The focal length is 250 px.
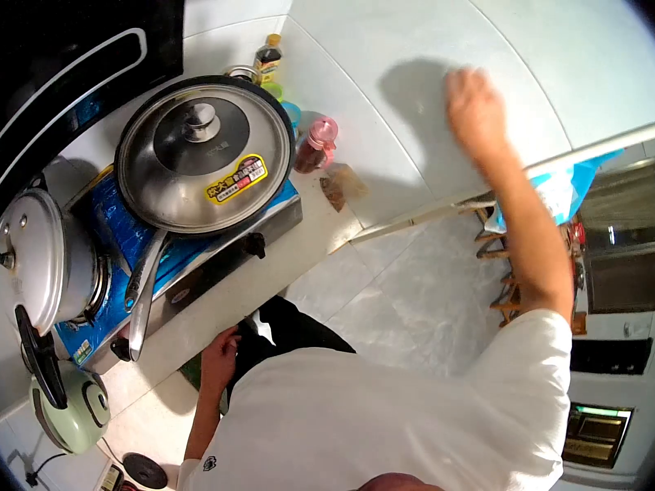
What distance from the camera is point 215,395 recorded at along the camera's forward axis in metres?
0.386

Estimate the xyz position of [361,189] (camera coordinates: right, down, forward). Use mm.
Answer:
(83, -138, 610)

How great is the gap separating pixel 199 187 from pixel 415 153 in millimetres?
415

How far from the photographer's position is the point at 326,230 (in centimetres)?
69.7

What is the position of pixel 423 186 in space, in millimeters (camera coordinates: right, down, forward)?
(195, -121, 478)

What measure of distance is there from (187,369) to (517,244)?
2.397 ft

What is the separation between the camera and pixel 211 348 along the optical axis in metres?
0.448

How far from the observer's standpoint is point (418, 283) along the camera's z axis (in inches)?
66.02

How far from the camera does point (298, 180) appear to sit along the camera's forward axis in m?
0.688

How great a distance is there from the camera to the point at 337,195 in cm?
69.5

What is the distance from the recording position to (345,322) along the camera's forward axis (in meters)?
1.462

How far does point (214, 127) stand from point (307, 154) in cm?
35.0

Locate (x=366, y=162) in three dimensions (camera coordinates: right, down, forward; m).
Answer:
(0.094, -0.200, 0.582)

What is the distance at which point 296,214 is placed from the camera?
1.981 feet

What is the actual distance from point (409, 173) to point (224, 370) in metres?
0.549

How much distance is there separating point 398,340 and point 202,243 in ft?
4.919

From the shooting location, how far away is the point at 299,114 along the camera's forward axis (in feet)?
1.978

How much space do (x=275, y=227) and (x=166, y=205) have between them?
267 millimetres
